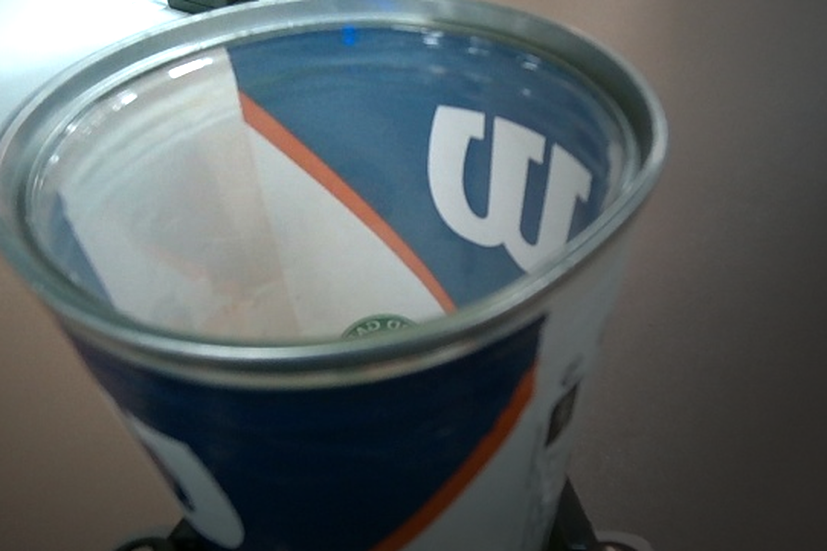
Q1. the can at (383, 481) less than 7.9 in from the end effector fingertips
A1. Yep.

